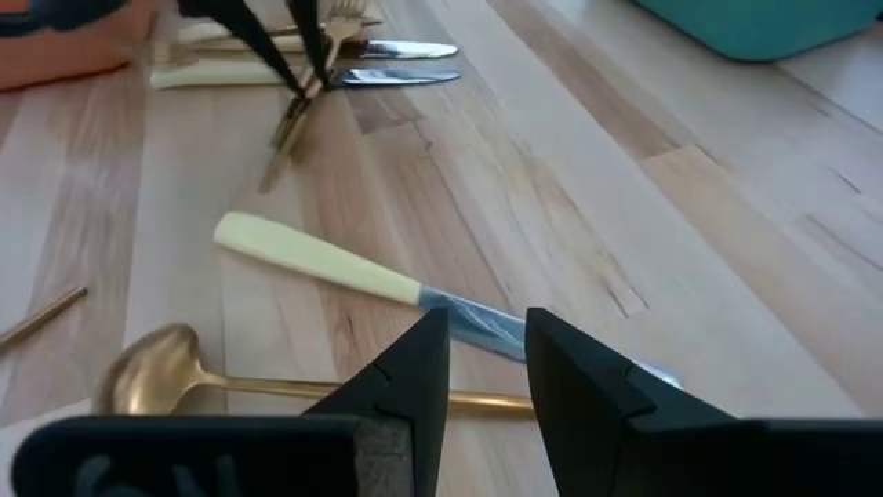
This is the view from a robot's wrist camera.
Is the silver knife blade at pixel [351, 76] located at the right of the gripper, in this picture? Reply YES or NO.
NO.
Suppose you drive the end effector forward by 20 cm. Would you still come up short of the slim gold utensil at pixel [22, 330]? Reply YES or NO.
NO.
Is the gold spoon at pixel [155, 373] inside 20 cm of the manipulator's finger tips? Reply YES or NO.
YES.
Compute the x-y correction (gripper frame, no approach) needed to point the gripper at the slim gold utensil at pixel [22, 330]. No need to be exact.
8 in left and 2 in down.
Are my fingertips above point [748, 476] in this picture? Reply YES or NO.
YES.
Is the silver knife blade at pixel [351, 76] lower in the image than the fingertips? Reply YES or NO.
NO.
